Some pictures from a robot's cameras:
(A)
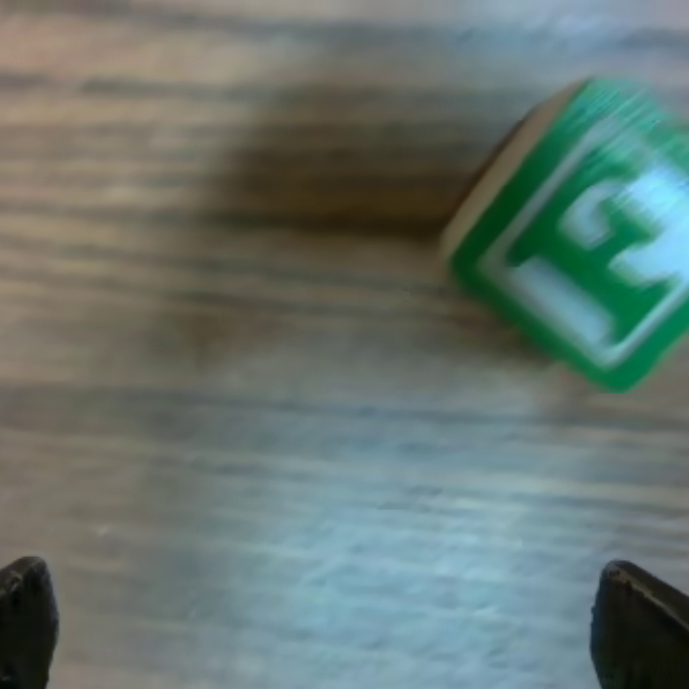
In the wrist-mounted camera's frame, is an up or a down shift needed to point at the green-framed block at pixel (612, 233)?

Up

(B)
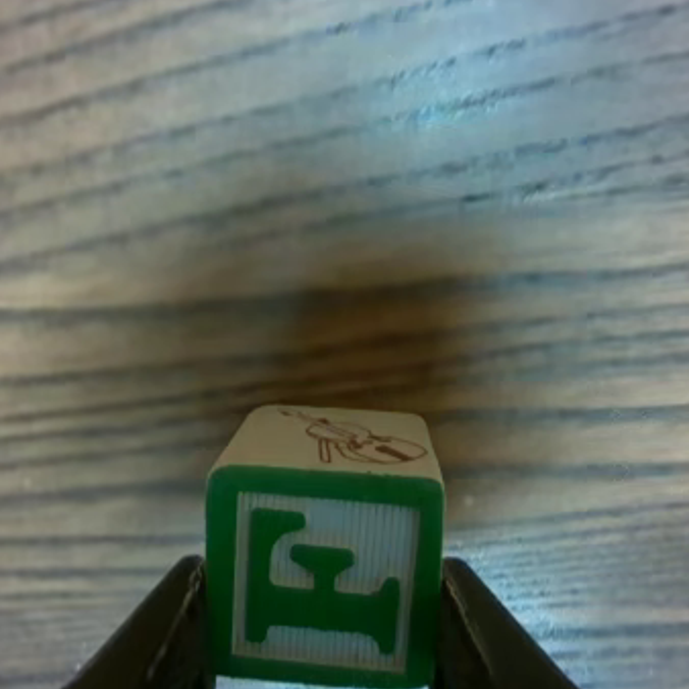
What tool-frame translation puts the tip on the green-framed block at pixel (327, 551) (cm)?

Right 0.1 centimetres; up 1.5 centimetres; back 0.8 centimetres

